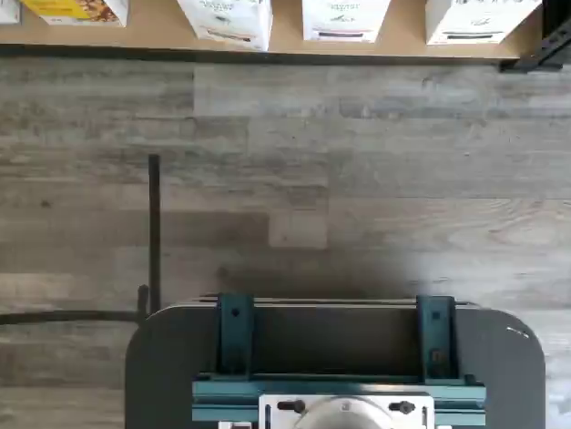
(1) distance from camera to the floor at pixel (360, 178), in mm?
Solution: 990 mm
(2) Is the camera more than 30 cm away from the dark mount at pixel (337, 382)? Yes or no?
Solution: Yes
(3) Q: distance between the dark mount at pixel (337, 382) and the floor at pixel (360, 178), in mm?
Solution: 471 mm
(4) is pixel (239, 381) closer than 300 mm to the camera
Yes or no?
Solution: No
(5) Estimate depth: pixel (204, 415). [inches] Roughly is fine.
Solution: 24 in
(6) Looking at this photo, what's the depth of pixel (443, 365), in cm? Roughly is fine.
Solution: 62 cm
